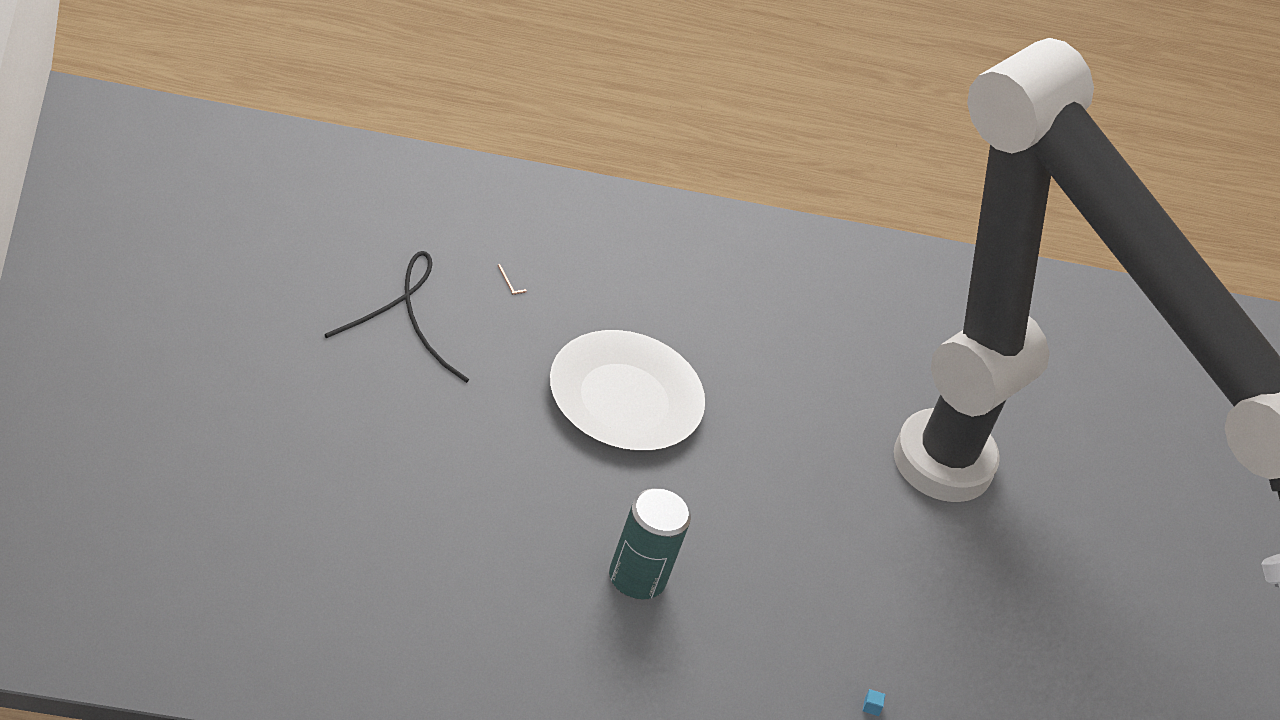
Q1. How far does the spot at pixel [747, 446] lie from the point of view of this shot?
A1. About 3.61 meters

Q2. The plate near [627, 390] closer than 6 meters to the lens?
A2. Yep

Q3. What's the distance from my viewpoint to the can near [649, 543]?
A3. About 3.34 meters

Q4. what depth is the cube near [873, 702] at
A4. About 3.37 meters

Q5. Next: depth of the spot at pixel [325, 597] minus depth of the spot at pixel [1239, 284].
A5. About -1.92 meters

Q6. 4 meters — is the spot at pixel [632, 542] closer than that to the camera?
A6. Yep

